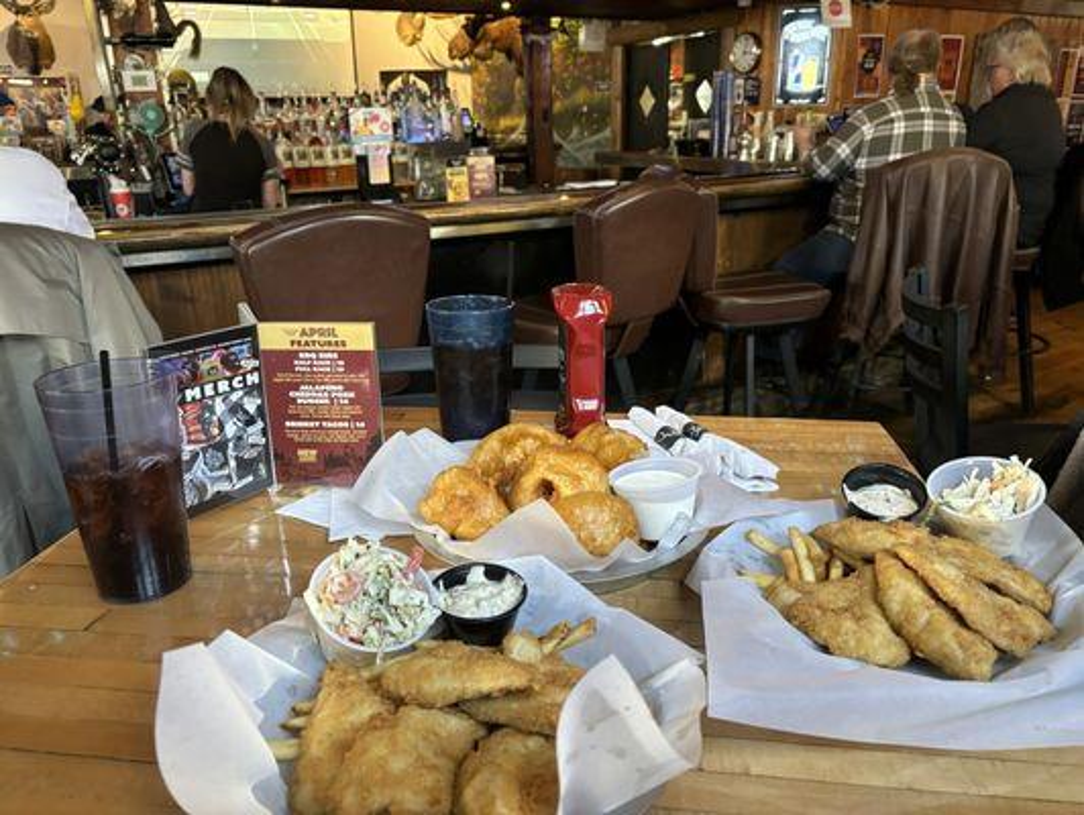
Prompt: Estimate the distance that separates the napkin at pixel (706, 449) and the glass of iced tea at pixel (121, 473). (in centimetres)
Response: ~44.2 cm.

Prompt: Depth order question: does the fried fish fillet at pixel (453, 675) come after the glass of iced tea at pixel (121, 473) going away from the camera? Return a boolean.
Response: False

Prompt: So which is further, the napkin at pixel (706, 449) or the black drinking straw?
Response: The napkin.

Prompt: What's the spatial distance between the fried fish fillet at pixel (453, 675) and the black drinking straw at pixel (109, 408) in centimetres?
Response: ~30.7 cm.

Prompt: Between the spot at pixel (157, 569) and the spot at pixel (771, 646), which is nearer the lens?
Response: The spot at pixel (771, 646).

